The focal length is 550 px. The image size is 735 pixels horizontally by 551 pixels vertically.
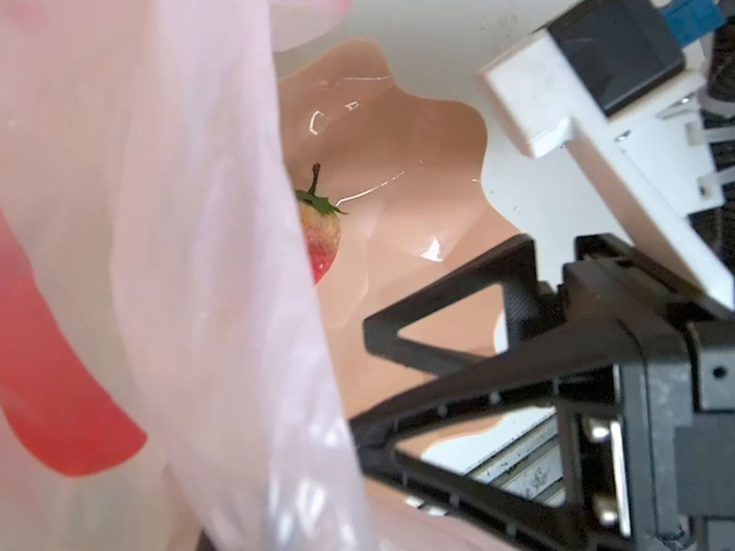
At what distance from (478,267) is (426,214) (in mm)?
163

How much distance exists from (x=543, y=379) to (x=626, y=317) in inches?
1.13

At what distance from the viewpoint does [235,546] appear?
0.250 feet

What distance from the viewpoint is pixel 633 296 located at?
0.601 feet

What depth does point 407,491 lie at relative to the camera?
195mm

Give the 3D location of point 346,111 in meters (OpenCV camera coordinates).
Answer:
(-0.015, -0.103, 0.365)

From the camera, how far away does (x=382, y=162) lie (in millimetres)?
395

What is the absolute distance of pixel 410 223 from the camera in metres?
0.409

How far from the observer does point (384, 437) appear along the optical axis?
0.612ft

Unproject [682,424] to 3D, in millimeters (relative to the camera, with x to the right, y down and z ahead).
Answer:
(75, 33, 160)

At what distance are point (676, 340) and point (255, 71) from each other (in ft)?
0.444

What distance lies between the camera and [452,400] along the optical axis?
0.180 meters

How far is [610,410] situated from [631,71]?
86mm

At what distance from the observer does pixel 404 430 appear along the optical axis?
0.608 ft

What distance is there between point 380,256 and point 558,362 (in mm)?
239

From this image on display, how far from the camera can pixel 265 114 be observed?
65 mm

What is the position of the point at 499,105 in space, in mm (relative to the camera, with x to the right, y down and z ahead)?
(37, -47, 168)
